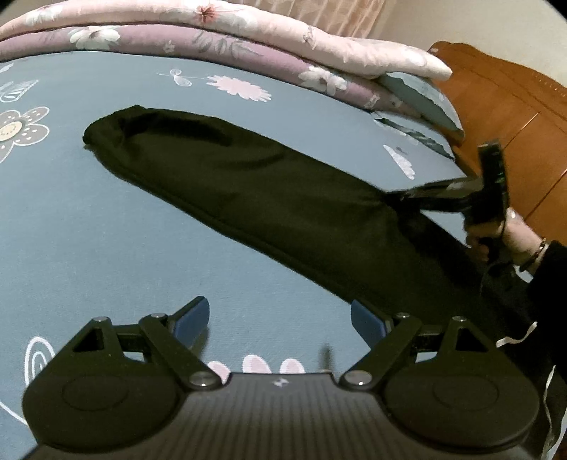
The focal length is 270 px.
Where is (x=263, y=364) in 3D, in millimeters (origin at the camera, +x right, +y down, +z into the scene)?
(-13, 86, 167)

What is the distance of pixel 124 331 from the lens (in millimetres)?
86

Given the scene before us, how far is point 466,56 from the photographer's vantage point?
86.5cm

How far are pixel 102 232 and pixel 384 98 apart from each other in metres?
0.936

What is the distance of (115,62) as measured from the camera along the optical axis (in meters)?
0.445

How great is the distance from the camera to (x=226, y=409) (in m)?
0.051

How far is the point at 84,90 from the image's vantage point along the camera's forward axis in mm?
314

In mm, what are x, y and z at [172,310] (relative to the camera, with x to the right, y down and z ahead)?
(-77, 50, 168)

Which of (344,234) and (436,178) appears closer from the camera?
(344,234)

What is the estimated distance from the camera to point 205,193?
24.0 cm

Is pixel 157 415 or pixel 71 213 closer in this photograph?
pixel 157 415

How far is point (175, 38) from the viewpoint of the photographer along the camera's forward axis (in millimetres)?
559

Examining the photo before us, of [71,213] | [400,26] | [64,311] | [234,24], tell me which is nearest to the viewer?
[64,311]

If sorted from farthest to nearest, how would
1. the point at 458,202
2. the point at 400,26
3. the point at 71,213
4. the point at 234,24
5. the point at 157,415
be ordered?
the point at 400,26 → the point at 234,24 → the point at 458,202 → the point at 71,213 → the point at 157,415

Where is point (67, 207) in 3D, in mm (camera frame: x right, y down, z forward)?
(-194, -28, 178)

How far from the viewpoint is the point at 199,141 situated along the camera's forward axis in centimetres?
29.6

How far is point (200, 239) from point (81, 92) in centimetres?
39.3

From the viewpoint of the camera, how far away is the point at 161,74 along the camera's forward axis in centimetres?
44.9

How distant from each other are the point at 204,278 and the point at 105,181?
14.6 cm

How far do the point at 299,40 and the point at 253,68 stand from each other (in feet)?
0.561

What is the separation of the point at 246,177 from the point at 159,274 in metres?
0.146

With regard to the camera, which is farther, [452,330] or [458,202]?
[458,202]

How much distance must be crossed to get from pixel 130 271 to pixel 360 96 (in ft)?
2.859
